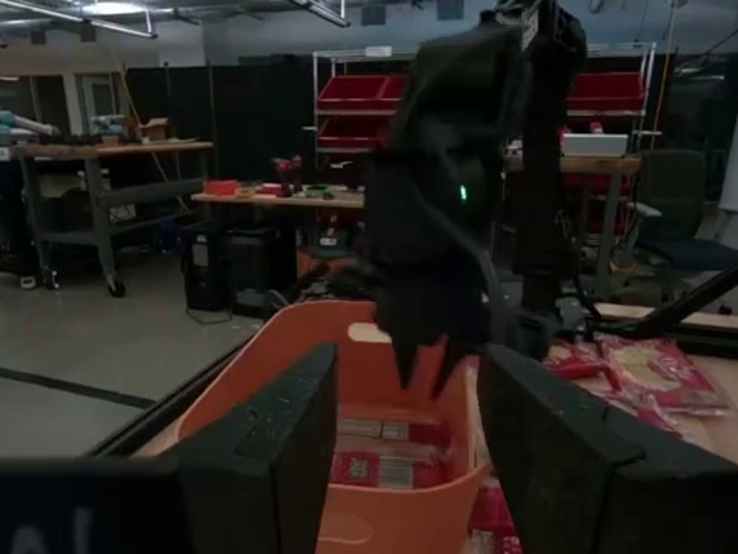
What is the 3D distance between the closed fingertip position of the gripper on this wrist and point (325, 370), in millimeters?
28

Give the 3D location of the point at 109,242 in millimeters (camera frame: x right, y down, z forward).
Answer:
(-1746, -233, 3340)

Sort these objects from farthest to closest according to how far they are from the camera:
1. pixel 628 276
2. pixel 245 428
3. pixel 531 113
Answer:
pixel 628 276, pixel 531 113, pixel 245 428

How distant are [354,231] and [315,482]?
2906mm

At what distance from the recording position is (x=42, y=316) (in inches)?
115.35

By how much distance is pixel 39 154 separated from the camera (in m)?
3.30

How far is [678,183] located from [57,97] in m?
5.36

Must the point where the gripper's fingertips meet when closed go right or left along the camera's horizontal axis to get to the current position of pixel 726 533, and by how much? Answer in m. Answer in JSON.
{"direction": "right", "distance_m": 0.021}

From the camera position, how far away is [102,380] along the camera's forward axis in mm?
2197

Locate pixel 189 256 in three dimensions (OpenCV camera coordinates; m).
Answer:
(-1.093, -0.126, 3.032)

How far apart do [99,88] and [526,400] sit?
19.022ft

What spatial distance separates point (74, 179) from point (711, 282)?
12.880 feet

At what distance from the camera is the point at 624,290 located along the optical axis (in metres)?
2.68

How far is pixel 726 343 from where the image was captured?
25.23 inches

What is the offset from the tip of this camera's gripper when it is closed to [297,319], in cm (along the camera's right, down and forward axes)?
(-8.2, 2.2, 39.0)

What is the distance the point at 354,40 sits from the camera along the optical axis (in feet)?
15.57

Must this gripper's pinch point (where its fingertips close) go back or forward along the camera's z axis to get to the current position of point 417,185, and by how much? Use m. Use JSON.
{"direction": "forward", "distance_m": 0.174}

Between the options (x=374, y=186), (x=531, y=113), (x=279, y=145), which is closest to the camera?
(x=374, y=186)

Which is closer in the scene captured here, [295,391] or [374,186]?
[295,391]

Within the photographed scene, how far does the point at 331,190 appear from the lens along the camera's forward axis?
3.06 metres

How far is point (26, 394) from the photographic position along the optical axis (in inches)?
81.78

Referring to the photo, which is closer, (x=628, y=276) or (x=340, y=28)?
(x=628, y=276)

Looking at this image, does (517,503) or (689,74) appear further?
(689,74)

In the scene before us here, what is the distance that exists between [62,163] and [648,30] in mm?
4643

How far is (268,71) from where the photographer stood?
12.979 ft

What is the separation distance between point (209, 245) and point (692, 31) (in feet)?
13.38

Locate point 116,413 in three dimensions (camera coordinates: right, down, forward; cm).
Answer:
(-100.1, 53.8, 195.4)
